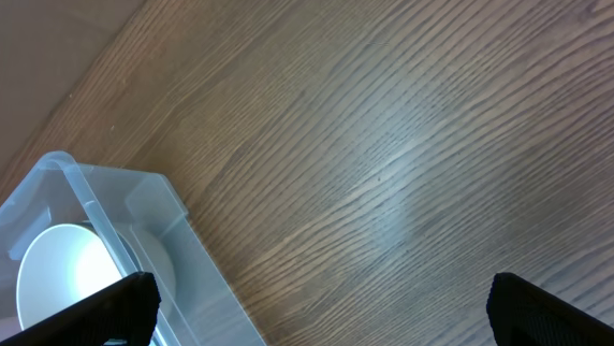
The additional distance from the camera to the spot at column 205, row 271, beyond the spot at column 560, row 285, is 13 cm.
The additional distance from the camera to the spot at column 305, row 224, beyond the spot at column 605, row 169, is 10 cm.
The scene depth at the spot at column 294, row 35 is 40 cm.
